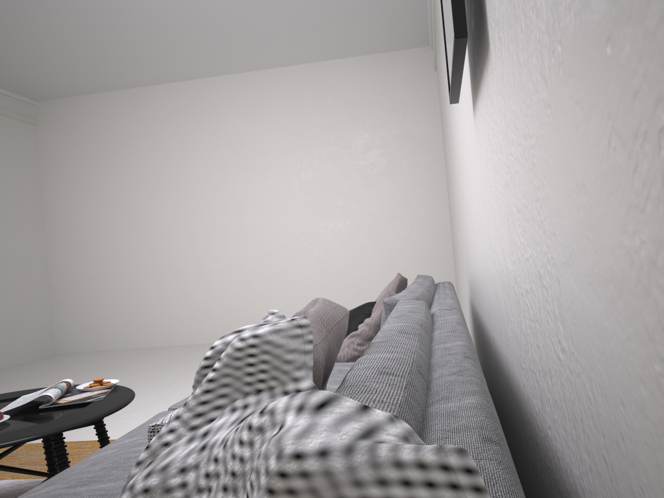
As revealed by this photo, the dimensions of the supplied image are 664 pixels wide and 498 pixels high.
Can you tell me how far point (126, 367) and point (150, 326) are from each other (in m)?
1.42

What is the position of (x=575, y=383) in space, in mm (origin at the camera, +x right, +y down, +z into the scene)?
(251, 152, 653)

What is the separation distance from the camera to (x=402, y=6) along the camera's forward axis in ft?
17.9

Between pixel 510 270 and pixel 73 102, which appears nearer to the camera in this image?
pixel 510 270

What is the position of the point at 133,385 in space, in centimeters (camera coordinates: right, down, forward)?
(-183, 112, 476)

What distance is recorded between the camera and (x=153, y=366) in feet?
18.6

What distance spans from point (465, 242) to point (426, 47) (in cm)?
418

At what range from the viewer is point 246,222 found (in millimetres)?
6916

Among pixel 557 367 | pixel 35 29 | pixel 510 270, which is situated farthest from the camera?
pixel 35 29

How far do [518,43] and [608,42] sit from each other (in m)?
0.43

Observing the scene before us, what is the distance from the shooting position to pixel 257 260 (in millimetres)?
6897

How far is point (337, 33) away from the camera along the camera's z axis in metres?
5.95

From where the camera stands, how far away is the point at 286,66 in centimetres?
683

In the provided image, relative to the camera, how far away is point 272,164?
6862 millimetres

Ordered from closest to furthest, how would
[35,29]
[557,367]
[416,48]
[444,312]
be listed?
[557,367]
[444,312]
[35,29]
[416,48]

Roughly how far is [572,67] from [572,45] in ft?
0.06

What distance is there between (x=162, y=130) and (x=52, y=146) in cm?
149

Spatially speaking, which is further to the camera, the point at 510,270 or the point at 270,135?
the point at 270,135

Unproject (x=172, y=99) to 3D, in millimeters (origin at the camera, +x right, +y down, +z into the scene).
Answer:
(-2235, -1841, 7045)

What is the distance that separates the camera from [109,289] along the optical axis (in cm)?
718

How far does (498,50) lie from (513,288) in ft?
1.51

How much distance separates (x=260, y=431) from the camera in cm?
51

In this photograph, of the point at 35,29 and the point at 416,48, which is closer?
the point at 35,29
